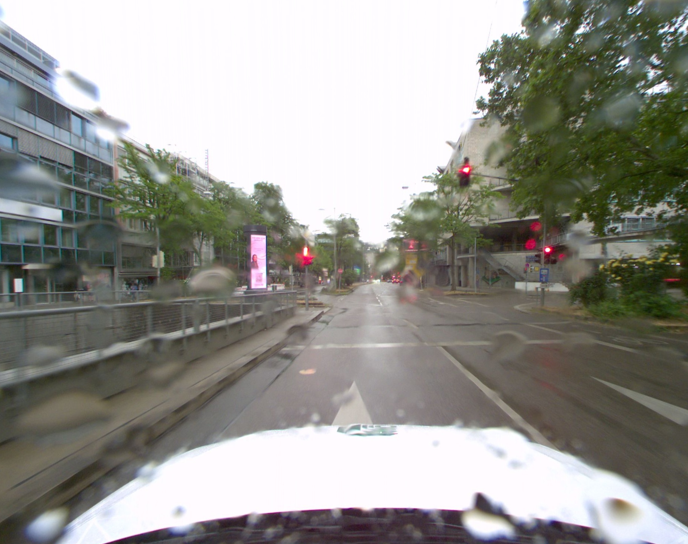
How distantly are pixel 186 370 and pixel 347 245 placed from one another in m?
50.8

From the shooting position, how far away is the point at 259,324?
11.0 meters

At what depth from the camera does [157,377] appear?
5.60 meters

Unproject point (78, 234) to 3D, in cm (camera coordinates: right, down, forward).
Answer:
(-2485, -337, 3577)

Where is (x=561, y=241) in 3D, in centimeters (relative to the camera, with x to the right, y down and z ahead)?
(2260, -313, 3659)

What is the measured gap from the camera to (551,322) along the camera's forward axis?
41.0ft

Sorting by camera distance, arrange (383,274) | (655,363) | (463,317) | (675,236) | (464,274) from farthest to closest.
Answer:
(464,274) > (383,274) > (675,236) > (463,317) > (655,363)

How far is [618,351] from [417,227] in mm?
33495

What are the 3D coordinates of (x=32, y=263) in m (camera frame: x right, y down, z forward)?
(-21.90, -0.57, 26.93)

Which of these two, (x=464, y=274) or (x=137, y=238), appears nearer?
(x=137, y=238)

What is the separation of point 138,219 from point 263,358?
31619mm

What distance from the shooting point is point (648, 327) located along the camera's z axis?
10.0 meters

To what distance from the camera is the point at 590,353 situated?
7046 mm

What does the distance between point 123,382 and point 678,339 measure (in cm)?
1148

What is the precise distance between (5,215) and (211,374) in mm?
27796

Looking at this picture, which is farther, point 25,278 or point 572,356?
point 25,278

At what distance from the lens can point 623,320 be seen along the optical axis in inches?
434

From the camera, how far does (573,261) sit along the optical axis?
1599 inches

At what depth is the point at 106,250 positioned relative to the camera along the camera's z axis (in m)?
34.6

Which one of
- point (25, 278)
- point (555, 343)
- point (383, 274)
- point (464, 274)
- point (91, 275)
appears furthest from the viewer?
point (464, 274)

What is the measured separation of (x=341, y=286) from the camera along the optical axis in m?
54.4

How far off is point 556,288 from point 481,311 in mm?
27465

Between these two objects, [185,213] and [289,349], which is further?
[185,213]
